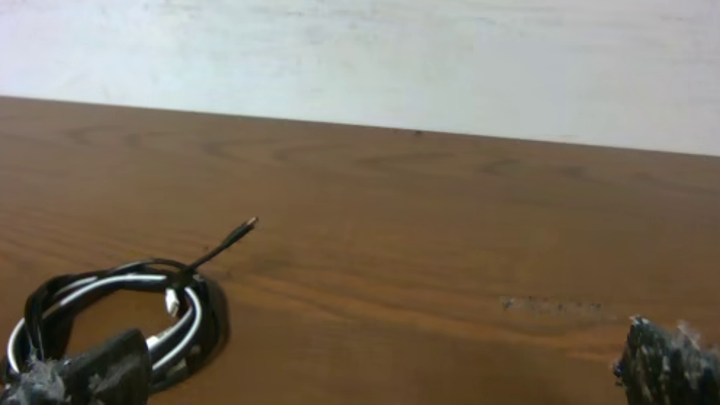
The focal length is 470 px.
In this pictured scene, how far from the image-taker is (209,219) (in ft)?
1.45

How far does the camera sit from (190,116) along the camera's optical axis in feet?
2.17

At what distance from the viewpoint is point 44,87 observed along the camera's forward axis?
2.366ft

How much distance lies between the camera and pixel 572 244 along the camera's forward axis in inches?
15.72

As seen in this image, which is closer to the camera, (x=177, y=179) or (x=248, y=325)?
(x=248, y=325)

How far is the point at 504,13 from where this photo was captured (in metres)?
0.52

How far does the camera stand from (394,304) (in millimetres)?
344

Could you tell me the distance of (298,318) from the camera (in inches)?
13.13

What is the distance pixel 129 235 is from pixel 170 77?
31.7 cm

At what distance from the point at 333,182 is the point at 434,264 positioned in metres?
0.16

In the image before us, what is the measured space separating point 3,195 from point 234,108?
28.4cm

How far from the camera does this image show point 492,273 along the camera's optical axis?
0.37 m

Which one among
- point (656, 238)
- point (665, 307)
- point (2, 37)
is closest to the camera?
point (665, 307)

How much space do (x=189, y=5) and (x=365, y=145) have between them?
11.31 inches

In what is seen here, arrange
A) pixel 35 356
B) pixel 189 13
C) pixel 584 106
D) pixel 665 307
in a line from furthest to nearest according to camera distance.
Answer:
pixel 189 13 > pixel 584 106 > pixel 665 307 > pixel 35 356

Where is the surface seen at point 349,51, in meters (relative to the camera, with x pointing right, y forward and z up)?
(-0.013, 0.581, 0.185)

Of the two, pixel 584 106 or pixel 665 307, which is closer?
pixel 665 307

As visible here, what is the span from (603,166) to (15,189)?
63.3 centimetres

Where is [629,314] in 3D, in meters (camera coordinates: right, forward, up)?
(0.193, 0.328, -0.080)

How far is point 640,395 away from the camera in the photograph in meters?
0.09

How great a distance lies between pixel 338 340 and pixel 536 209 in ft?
0.79

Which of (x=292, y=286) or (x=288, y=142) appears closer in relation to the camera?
(x=292, y=286)

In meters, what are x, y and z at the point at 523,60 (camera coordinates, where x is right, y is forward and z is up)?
(0.189, 0.538, 0.164)
